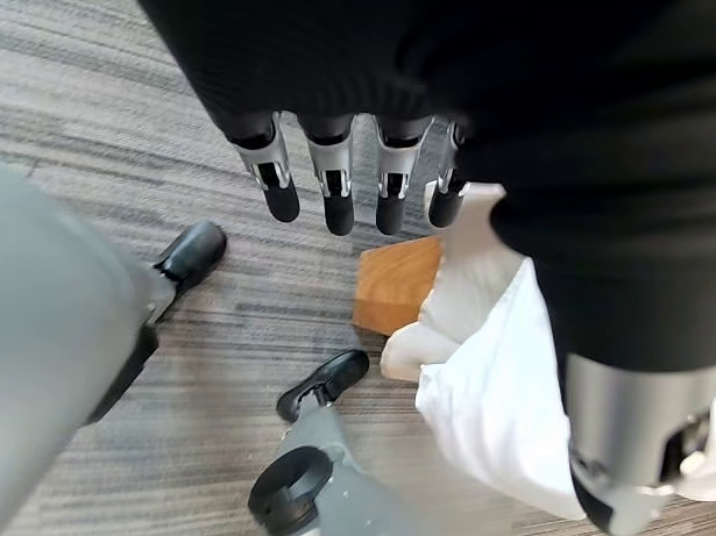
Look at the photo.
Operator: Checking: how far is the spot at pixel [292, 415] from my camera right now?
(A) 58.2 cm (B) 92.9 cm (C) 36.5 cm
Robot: A
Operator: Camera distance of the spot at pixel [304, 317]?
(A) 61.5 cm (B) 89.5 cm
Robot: A
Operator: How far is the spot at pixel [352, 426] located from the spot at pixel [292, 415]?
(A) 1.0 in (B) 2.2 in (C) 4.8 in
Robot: C
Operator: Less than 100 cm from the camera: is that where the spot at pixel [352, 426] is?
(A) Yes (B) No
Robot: A
